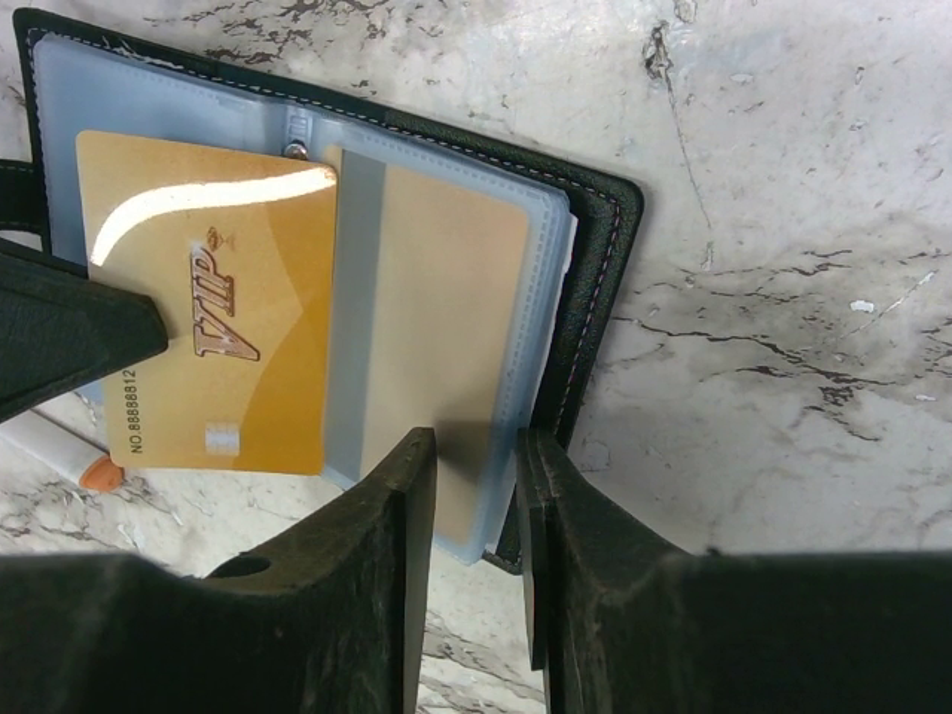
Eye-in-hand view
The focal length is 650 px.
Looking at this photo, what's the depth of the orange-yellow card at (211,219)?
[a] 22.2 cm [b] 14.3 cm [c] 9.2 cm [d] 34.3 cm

b

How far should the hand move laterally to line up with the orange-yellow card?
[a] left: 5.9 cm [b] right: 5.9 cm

a

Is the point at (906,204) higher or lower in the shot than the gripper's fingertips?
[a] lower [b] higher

b

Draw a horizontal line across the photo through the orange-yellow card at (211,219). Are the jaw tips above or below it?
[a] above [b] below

b

